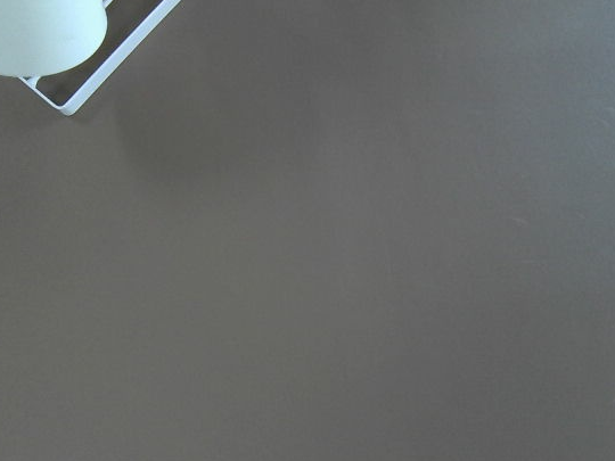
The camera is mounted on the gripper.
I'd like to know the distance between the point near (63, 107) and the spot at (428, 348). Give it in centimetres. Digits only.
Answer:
27.5
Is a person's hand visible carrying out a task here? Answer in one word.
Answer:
No
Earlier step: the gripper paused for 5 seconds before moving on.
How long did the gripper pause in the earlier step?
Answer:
5 seconds
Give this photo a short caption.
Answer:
White object and frame on dark surface
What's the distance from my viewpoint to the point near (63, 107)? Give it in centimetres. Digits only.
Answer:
33.0
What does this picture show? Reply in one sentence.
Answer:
A mostly bare, dark grey-brown surface is shown, with a rounded white object and a thin white frame partly visible in the top left corner.
